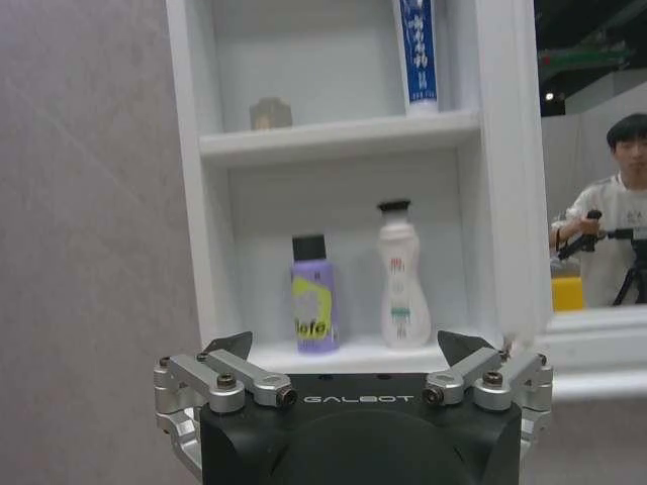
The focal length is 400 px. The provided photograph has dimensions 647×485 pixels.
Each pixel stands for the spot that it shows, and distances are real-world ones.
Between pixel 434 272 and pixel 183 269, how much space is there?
0.909 feet

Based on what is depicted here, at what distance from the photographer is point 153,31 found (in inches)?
16.94

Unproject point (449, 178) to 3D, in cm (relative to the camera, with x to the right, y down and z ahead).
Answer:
(13.3, -7.5, 42.5)

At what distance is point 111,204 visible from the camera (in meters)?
0.439

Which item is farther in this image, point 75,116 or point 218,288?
point 75,116

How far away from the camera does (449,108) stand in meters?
0.423

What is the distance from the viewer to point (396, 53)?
17.29 inches

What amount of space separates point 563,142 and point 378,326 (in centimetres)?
25.7

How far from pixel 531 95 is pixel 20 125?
53.0 centimetres

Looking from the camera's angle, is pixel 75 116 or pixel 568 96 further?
pixel 75 116

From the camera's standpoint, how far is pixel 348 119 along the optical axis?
0.447m

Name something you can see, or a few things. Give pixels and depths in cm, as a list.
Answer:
- purple bottle [312, 308]: 36.8 cm
- blue-and-white tube [417, 53]: 39.0 cm
- white bottle [403, 287]: 35.5 cm

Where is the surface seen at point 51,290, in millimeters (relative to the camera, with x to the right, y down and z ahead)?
(-318, 50, 446)

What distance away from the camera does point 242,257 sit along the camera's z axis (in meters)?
0.430

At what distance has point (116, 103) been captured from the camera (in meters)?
0.435

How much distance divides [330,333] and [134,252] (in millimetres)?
242

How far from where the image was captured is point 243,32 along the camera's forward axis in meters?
0.439

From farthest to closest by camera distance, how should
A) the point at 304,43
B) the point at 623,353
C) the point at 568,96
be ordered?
the point at 304,43 > the point at 568,96 > the point at 623,353
